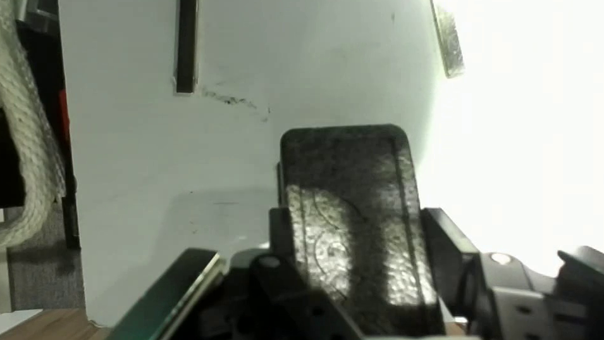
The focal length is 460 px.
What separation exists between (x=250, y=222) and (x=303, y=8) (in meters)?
0.12

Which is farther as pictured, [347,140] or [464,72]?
[464,72]

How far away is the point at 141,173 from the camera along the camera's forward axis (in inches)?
10.24

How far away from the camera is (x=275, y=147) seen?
25.5 centimetres

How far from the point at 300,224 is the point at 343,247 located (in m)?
0.02

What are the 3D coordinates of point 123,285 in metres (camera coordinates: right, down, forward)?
(-0.104, 0.067, 0.264)

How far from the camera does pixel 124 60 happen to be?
258 millimetres

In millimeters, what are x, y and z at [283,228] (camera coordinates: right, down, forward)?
(-6, 19, 149)

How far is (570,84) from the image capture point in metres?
0.25

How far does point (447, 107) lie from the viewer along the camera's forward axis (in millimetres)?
250

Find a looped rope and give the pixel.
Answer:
(32, 144)

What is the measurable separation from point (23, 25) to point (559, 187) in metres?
0.32

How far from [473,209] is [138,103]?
0.19 m

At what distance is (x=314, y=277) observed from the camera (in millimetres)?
147

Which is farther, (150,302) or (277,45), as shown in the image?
(277,45)

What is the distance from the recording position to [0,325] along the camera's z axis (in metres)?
1.09

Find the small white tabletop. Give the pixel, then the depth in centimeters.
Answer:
[147, 157], 25.9 centimeters

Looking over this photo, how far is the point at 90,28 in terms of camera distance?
0.847 feet
